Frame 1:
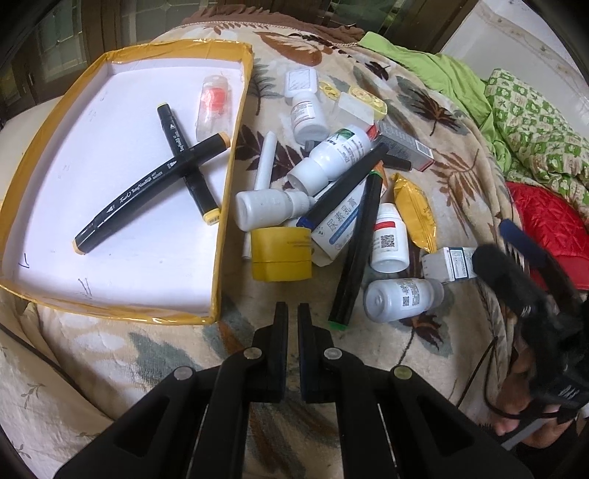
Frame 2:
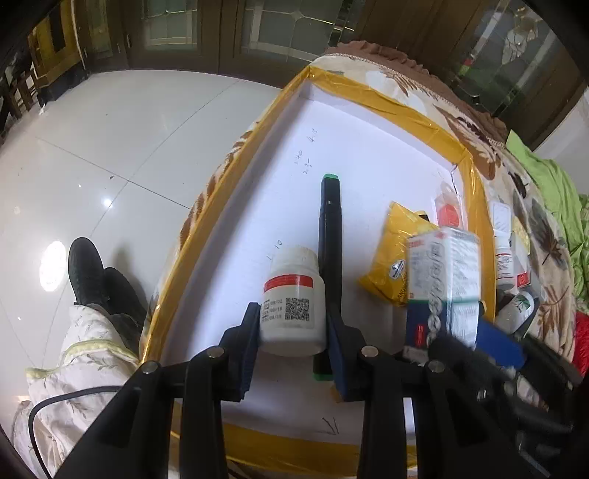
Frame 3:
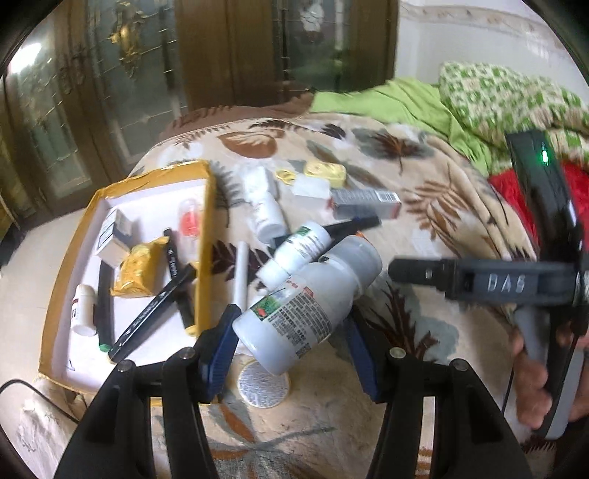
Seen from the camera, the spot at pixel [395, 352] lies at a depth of 3 inches.
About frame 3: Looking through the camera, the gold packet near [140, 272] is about 8 inches away.
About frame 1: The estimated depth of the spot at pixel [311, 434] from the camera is 5 inches.
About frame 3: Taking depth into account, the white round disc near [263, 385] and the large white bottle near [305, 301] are 4 inches apart.
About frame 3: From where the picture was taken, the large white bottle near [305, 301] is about 4 inches away.
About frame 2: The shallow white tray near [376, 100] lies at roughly 8 inches from the camera.
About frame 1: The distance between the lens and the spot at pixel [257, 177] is 7 inches.
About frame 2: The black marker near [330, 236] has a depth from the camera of 6 inches.
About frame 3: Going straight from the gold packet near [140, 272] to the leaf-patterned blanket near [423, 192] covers 16 inches.
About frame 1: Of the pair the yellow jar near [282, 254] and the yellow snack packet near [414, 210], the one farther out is the yellow snack packet.
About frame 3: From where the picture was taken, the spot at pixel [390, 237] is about 11 inches away.
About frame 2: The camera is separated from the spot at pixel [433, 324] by 4 inches.
